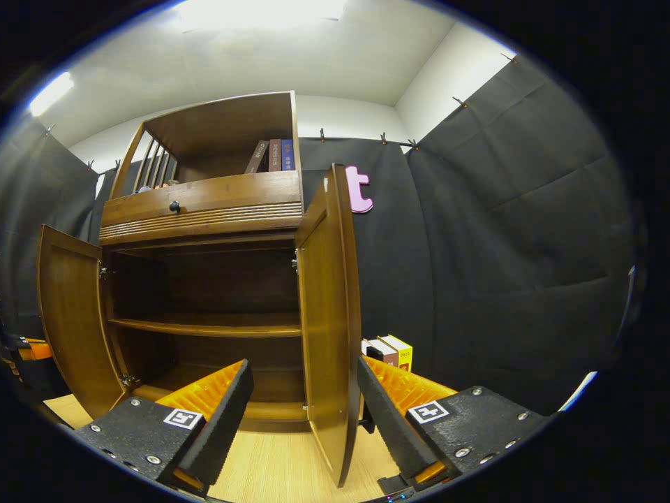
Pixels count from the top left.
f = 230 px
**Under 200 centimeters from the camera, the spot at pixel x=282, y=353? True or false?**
True.

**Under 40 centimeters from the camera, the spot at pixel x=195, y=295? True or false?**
False.

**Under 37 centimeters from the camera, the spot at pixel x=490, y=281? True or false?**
False.

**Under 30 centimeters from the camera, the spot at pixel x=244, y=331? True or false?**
False.

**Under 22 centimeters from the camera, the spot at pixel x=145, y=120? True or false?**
False.

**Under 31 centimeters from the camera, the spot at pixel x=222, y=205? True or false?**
False.

